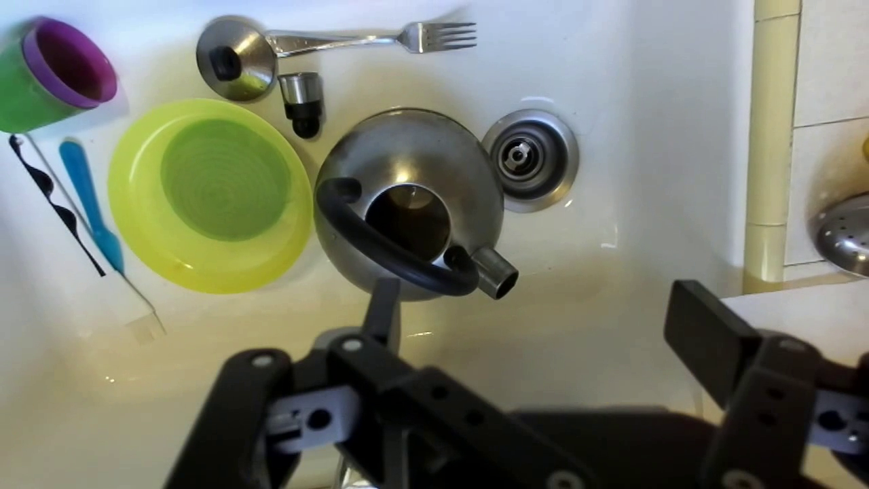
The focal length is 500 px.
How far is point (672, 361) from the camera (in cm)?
50.3
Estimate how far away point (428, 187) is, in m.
0.421
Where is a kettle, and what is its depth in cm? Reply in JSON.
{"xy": [409, 212], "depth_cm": 43.5}
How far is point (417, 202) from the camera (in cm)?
43.2
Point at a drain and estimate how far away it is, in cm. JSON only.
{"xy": [529, 141], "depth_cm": 53.9}
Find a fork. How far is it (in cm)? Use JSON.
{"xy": [423, 36], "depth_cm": 48.8}
